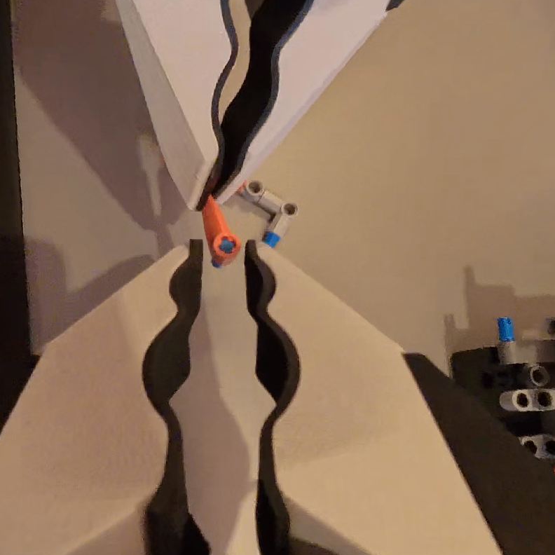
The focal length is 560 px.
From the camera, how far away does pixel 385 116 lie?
0.258 meters

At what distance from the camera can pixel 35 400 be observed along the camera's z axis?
8.1 cm

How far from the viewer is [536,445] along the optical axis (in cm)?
20.4

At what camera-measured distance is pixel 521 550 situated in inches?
2.64

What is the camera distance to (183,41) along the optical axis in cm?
11.6

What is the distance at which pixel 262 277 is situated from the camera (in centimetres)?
11.9
